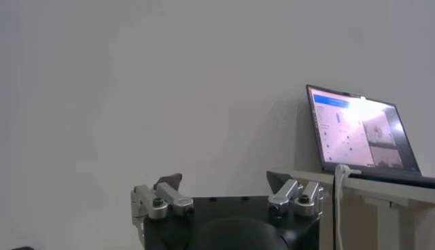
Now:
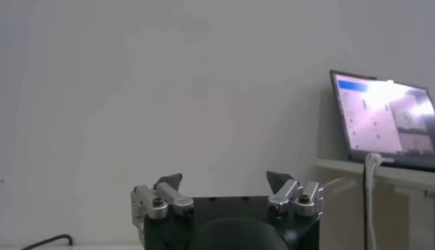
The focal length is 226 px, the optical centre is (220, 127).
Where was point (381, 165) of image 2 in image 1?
[350, 176]
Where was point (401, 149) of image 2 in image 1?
[372, 162]
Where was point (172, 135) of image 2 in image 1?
[148, 143]
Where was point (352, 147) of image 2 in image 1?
[325, 159]
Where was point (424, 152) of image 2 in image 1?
[393, 165]
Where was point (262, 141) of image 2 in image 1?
[240, 152]
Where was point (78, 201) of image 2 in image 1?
[45, 210]
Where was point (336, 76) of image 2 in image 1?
[311, 90]
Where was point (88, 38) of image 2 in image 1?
[65, 44]
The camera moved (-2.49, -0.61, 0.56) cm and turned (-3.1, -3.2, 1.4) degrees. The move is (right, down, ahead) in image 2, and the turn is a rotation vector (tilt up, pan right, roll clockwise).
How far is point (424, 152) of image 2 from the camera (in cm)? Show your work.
In image 1: (393, 165)
Lens distortion: small
Without the rotation = (393, 165) rotated by (3.1, 3.2, -1.4) degrees = (413, 149)
Parallax in x = 413 - 424 = -11 px
Pixels from centre = 413 - 220 = 193 px
Depth = (focal length * move right - pixels from centre * move ahead) / parallax = (226 * (-2.49) - 193 * 0.56) / (-11) = (-562.74 - 108.08) / (-11) = -670.82 / (-11) = 61.0 cm
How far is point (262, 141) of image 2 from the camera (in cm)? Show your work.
In image 1: (240, 152)
Lens distortion: small
Without the rotation = (240, 152) rotated by (3.1, 3.2, -1.4) degrees = (253, 139)
Parallax in x = 253 - 262 = -9 px, too small to triangulate
Estimated depth ~ 62.0 cm
